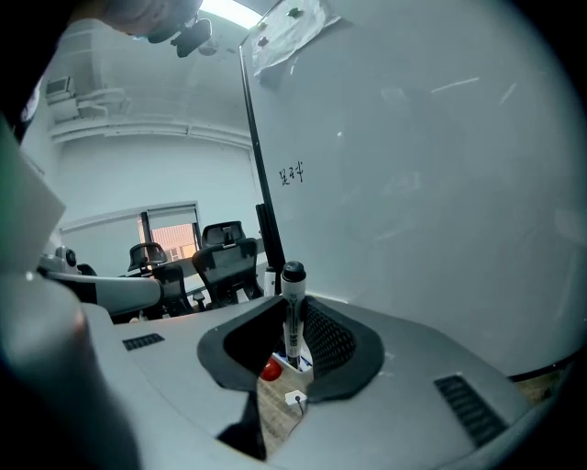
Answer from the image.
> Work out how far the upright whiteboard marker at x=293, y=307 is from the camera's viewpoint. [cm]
approx. 9 centimetres
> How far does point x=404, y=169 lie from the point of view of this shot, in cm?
approx. 10 centimetres
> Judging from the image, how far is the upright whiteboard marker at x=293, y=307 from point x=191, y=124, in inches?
approx. 99 inches
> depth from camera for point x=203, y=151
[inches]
approx. 74 inches
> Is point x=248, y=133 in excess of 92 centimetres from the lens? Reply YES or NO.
YES
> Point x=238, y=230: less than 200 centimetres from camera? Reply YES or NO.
YES
